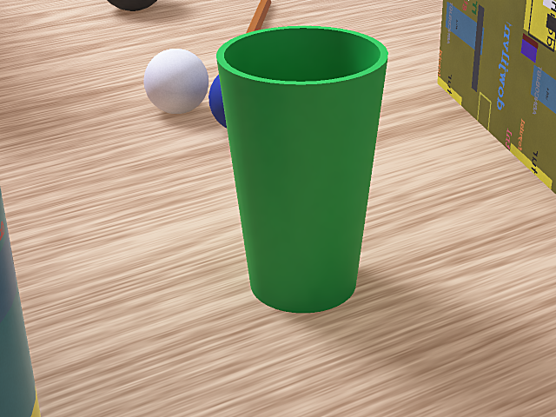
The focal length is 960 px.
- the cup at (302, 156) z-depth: 363 millimeters
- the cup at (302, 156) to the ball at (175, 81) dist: 226 millimeters
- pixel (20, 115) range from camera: 599 millimeters
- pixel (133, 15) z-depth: 775 millimeters
